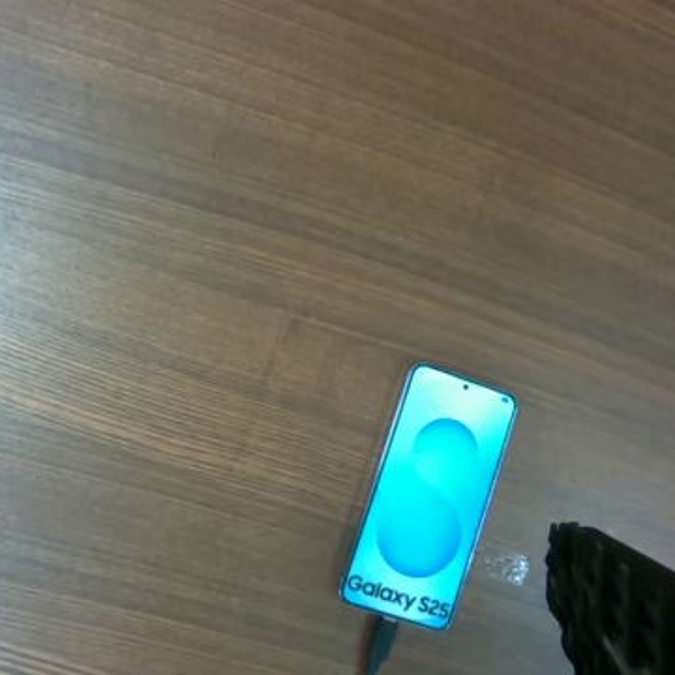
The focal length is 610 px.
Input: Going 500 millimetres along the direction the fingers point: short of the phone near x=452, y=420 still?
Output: No
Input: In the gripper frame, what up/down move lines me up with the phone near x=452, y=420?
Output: 131 millimetres down
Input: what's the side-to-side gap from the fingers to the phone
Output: 105 millimetres right
